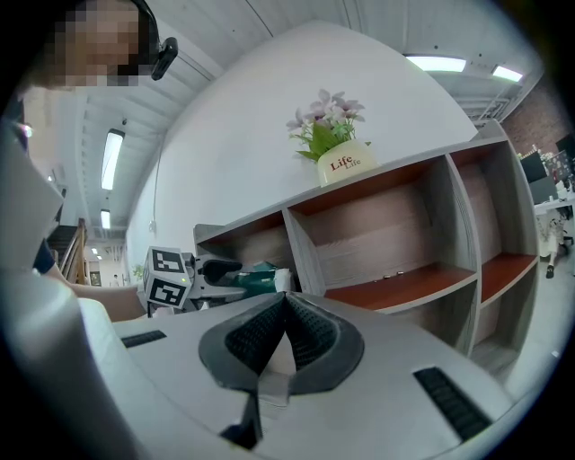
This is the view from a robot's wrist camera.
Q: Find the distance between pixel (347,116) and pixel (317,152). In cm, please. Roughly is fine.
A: 11 centimetres
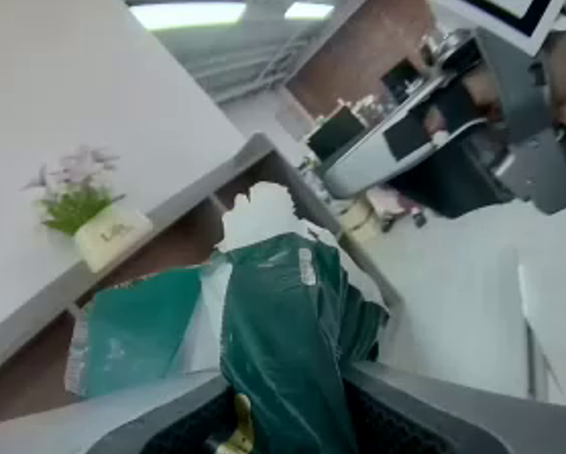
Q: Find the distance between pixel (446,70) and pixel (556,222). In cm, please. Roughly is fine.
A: 199 centimetres
